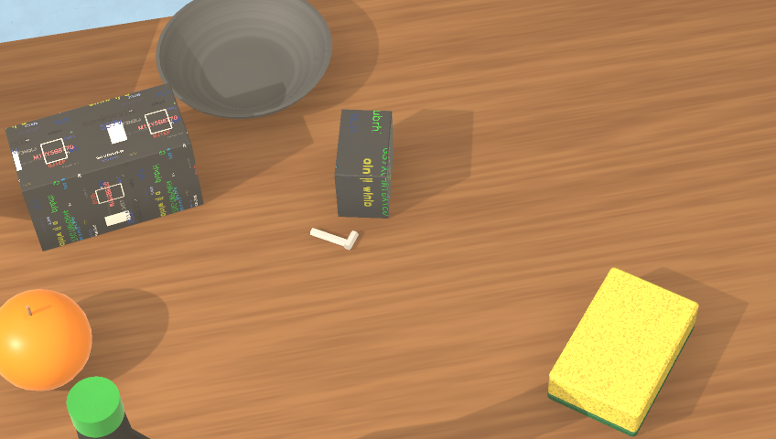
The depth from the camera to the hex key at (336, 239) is 1.3 m.
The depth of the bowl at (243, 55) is 1.4 m.
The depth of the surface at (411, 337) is 1.2 m.
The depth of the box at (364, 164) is 1.2 m.
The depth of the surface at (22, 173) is 1.2 m.
